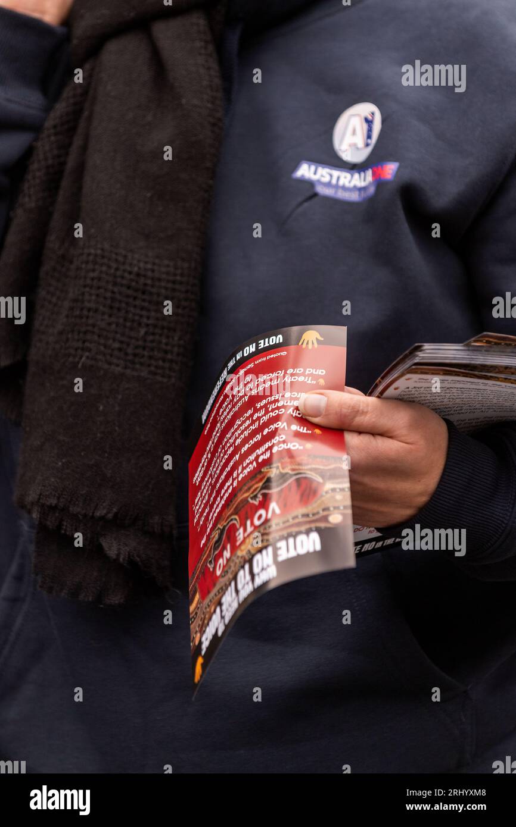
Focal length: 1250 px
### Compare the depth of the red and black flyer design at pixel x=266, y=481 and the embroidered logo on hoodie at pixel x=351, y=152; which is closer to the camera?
The red and black flyer design.

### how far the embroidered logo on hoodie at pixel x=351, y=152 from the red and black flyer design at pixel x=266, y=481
295 millimetres.

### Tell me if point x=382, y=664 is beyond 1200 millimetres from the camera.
No.

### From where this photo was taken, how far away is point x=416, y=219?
863 millimetres.

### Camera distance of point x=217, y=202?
897 millimetres.

